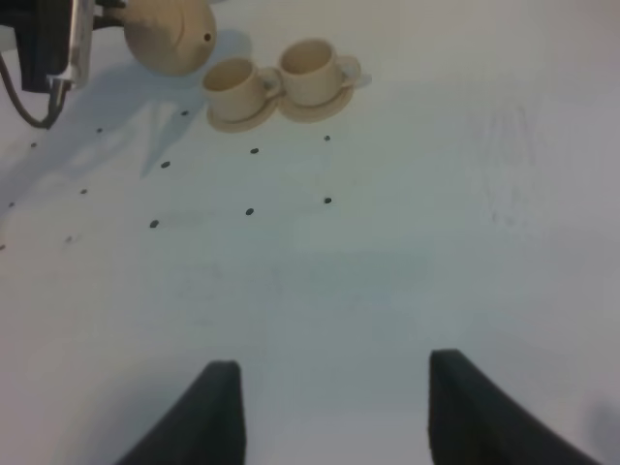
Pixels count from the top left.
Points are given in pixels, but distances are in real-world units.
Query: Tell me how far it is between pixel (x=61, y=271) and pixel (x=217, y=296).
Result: The distance is about 15.1 centimeters.
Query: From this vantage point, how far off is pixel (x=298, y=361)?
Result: Around 40.4 centimeters.
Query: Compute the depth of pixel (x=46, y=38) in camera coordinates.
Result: Its depth is about 40.9 centimeters.
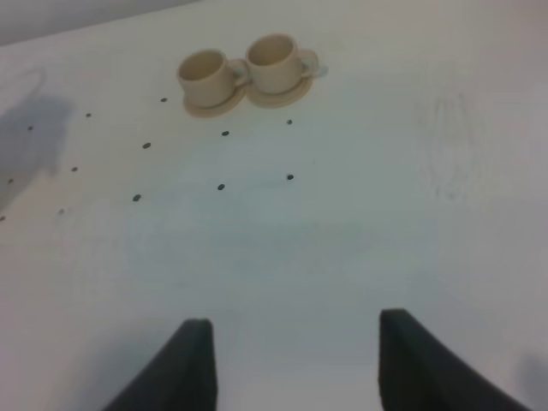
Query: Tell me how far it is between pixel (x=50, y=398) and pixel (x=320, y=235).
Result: The distance is about 32.0 centimeters.
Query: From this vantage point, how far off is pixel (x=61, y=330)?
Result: Around 39.9 centimeters.
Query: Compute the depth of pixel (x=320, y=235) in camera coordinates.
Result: Its depth is about 39.8 centimeters.
